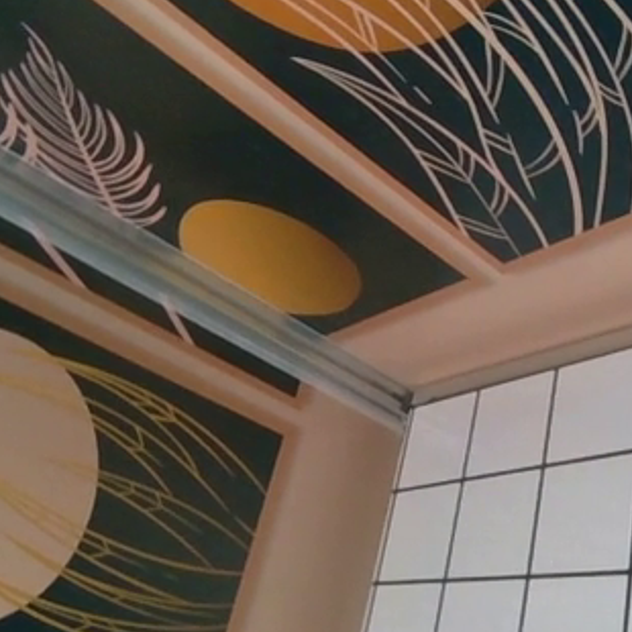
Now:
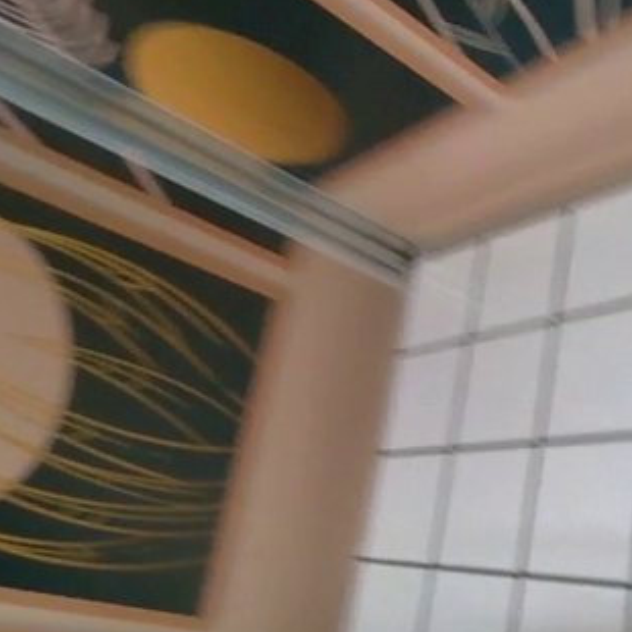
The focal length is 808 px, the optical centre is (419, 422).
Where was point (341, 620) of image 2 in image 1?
out of view
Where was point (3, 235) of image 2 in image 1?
[47, 368]
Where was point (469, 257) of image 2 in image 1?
[463, 407]
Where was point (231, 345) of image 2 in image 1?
[243, 476]
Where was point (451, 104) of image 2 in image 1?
[457, 277]
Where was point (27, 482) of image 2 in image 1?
[45, 595]
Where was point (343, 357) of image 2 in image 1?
[342, 491]
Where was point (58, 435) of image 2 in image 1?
[77, 552]
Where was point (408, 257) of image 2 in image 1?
[407, 404]
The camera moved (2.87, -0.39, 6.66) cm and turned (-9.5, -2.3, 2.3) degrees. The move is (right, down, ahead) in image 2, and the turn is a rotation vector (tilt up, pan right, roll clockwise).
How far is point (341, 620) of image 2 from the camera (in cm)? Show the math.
In image 1: out of view, so can't triangulate
Depth: about 74.3 cm
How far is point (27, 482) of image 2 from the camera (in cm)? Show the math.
In image 1: (45, 595)
Lens distortion: small
With the camera's turn undone = (45, 595) rotated by (9.5, 2.3, -2.3) degrees = (96, 470)
Disparity in x = 96 - 27 = 69 px
Pixels from centre = 96 - 419 = -323 px
Depth = (focal length * move right - pixels from centre * move ahead) / disparity = (808 * 2.87 - (-323) * 6.66) / 69 = (2318.96 - (-2151.18)) / 69 = 4470.14 / 69 = 64.8 cm
